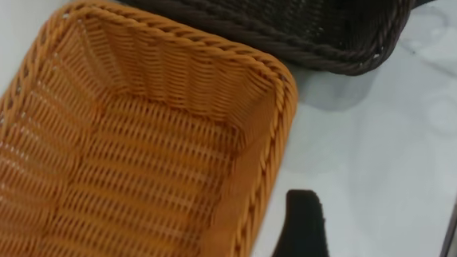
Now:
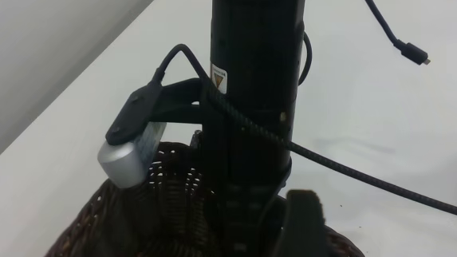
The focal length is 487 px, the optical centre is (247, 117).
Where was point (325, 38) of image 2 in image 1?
out of view
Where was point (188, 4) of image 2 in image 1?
out of view
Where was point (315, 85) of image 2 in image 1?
out of view
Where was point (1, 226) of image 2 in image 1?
out of view
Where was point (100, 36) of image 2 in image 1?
out of view
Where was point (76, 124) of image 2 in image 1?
out of view
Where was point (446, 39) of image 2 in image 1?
out of view
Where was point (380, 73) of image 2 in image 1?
out of view
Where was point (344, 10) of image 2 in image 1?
out of view
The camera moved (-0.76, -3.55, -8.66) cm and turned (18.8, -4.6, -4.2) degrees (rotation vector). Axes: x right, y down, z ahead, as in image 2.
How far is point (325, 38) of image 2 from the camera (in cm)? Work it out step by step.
Same point in image 1: out of view, so can't triangulate
Depth ≈ 72.3 cm
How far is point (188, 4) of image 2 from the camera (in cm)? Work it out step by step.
Same point in image 1: out of view, so can't triangulate
Depth ≈ 78.8 cm
